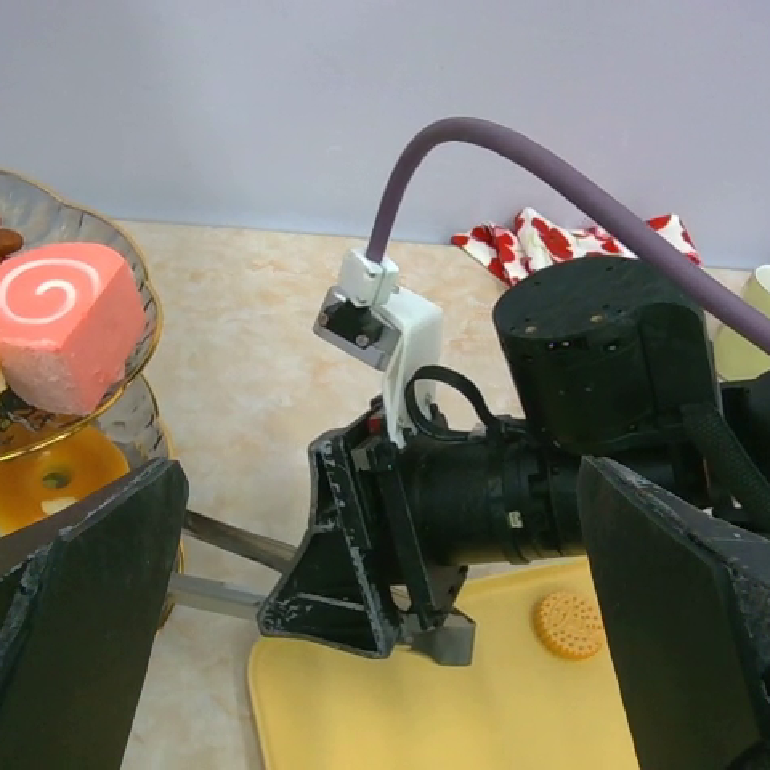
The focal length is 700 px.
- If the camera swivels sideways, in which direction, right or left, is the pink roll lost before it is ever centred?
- right
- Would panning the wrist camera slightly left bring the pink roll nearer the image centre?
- yes
